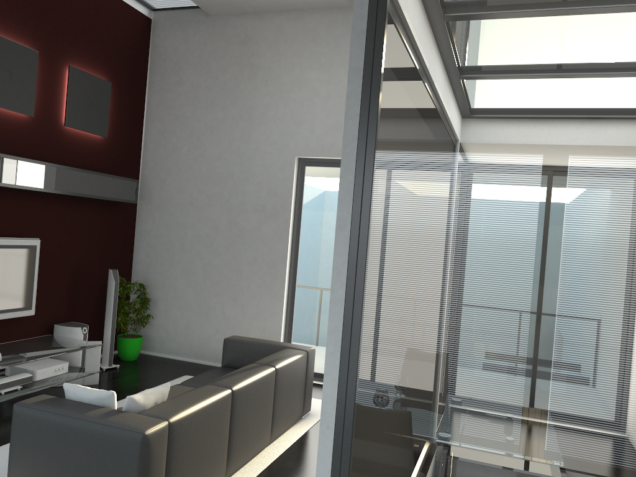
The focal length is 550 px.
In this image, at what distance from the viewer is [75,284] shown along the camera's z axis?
651 centimetres

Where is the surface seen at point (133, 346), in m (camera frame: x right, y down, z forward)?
(-2.30, 1.35, 6.87)

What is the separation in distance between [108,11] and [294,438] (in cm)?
540

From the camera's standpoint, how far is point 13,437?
3.13m

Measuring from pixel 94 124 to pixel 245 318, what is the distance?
2952mm

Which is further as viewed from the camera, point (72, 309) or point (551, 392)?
point (72, 309)

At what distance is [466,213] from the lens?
165cm

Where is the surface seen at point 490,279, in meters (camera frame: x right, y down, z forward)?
(0.51, 0.12, 1.63)

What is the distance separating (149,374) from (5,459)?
2518 mm

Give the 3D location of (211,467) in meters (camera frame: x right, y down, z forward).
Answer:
(-0.69, 1.48, 3.57)

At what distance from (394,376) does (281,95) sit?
5.59 m

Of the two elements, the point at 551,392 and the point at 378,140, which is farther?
the point at 378,140

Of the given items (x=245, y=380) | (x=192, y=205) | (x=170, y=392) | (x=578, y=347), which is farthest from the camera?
(x=192, y=205)

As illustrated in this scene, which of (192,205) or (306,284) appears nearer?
(306,284)

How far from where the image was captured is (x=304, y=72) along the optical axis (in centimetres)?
672

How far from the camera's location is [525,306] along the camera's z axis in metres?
1.59

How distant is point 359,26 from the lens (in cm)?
177

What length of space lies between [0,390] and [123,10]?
4697 mm

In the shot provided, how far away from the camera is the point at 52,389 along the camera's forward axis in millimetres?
5540

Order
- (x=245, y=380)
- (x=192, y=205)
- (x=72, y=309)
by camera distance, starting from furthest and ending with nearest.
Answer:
(x=192, y=205) → (x=72, y=309) → (x=245, y=380)

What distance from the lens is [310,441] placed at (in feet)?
15.4

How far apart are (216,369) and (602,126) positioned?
4.49 m

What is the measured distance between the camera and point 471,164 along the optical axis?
5.42ft
